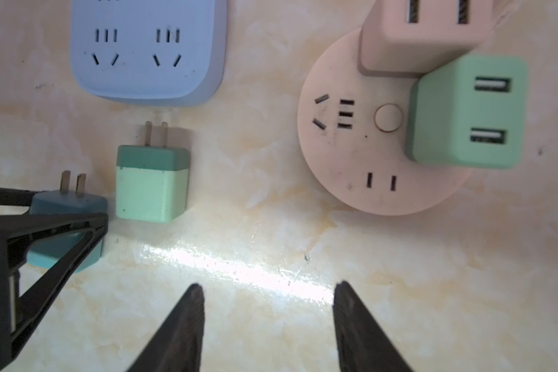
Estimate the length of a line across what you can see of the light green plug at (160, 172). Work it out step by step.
Physical size ≈ 4.5 cm
Opposite edges: (116, 169), (188, 175)
Size in the image = √((188 - 116)² + (175 - 169)²) = 72 px
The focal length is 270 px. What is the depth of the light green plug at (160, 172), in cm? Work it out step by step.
Distance = focal length × physical size / size in the image = 270 × 4.5 / 72 = 16.9 cm
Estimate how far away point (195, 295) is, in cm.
8.6
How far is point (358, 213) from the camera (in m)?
0.176
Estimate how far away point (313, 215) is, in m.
0.180
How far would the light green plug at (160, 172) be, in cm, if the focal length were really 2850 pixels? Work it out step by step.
Distance = focal length × physical size / size in the image = 2850 × 4.5 / 72 = 178.1 cm
